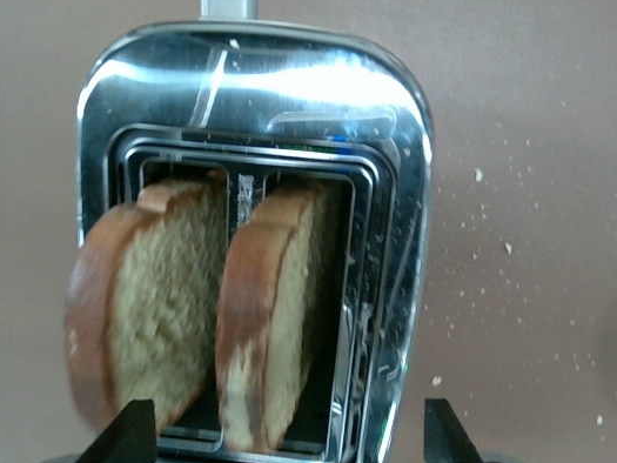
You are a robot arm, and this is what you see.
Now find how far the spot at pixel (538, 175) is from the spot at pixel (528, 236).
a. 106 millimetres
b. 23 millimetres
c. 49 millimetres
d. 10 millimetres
c. 49 millimetres
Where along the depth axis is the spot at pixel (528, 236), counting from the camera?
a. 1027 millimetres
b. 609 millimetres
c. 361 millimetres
c. 361 millimetres
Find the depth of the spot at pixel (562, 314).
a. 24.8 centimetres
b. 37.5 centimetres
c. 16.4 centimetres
b. 37.5 centimetres
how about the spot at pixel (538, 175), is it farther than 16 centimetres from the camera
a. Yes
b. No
a. Yes
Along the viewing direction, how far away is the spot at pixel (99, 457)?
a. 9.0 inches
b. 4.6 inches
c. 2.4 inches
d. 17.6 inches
b. 4.6 inches
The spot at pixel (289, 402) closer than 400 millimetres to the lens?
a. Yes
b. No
a. Yes
